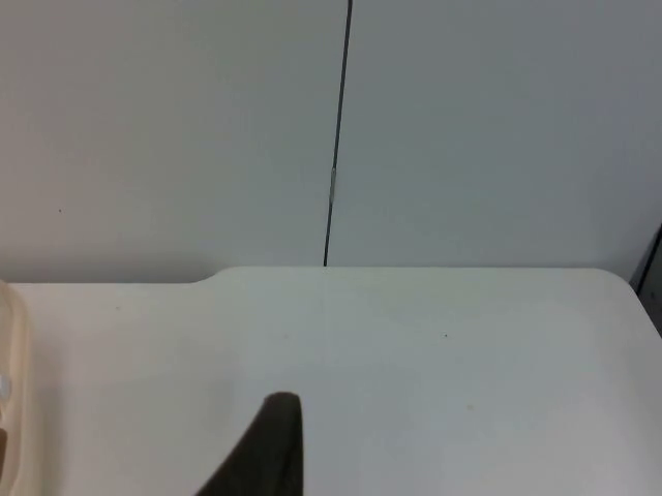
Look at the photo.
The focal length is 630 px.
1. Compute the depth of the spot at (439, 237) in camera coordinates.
768 millimeters.
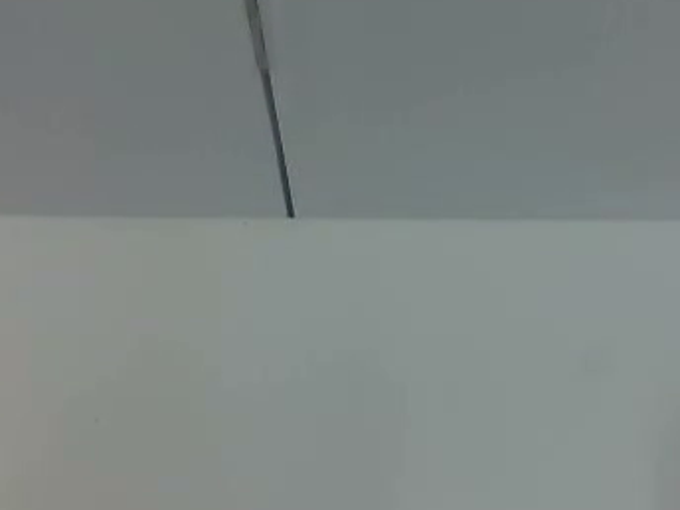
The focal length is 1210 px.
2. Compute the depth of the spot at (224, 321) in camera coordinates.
570 millimeters.
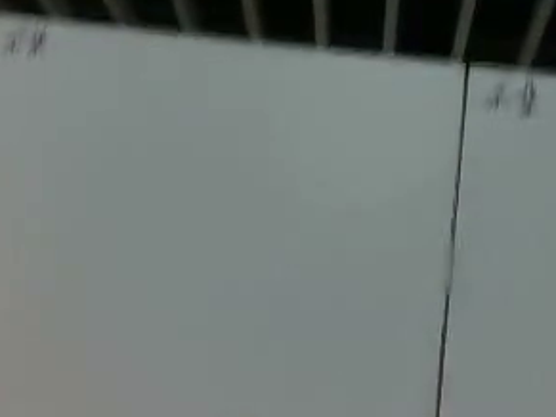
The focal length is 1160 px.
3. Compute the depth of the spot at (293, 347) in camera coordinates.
880 millimeters.
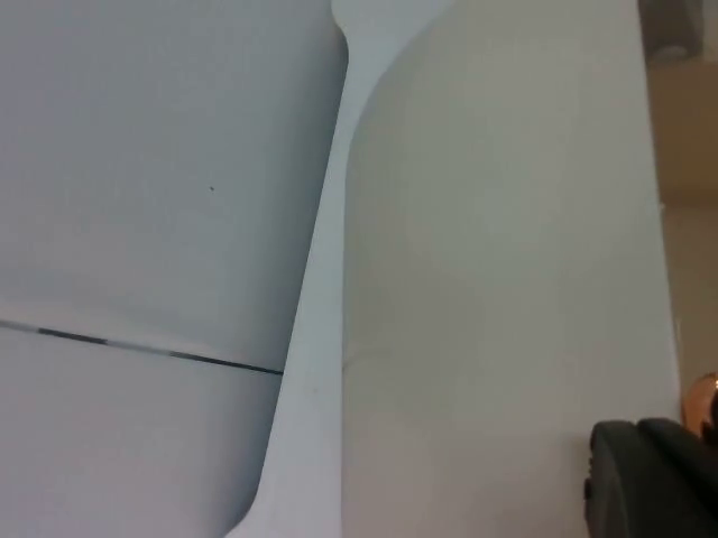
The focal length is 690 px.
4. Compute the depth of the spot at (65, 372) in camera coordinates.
382 millimeters.
